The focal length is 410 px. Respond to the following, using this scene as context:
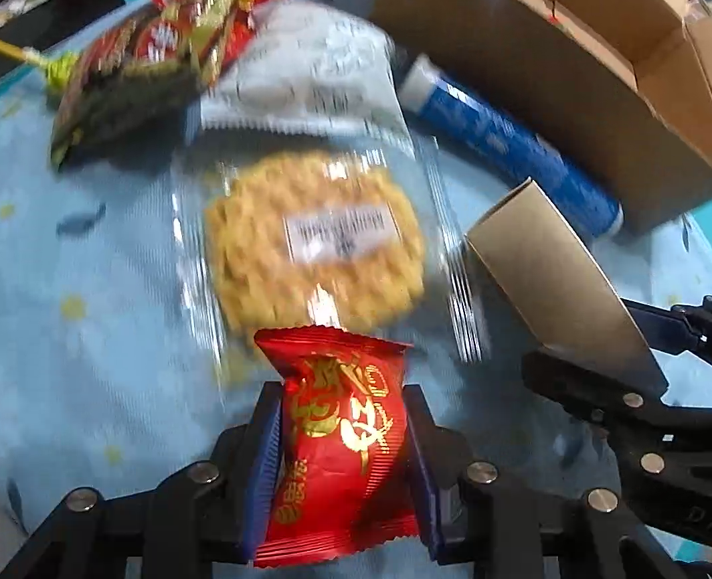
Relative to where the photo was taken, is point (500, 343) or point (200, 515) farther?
point (500, 343)

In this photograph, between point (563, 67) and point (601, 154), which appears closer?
point (563, 67)

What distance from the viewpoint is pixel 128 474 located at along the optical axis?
0.129 meters

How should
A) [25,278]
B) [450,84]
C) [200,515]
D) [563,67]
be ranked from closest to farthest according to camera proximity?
[200,515]
[25,278]
[563,67]
[450,84]

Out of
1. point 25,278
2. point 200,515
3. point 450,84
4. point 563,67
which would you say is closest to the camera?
point 200,515

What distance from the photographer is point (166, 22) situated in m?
0.131

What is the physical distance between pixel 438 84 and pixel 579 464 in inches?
8.19

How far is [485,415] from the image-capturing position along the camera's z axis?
0.175 meters

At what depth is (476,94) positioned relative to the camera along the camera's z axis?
189 millimetres

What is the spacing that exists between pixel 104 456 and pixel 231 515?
9.8 cm

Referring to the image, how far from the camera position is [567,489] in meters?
0.174

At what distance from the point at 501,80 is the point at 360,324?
0.147m

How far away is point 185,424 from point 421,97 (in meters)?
0.182

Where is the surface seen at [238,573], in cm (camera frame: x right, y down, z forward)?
(-4.5, 11.1, 12.8)

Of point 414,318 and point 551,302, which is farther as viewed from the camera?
point 414,318

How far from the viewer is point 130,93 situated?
127 millimetres

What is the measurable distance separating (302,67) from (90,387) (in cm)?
15.0

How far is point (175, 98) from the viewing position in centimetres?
13.5

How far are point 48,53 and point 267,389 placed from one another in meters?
0.229

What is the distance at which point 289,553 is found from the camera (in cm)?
8.5

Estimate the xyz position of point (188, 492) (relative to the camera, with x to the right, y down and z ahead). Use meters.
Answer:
(-0.032, 0.039, 0.068)

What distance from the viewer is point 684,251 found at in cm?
25.6

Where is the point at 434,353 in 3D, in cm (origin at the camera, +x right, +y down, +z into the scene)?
(3.5, 2.8, 17.7)
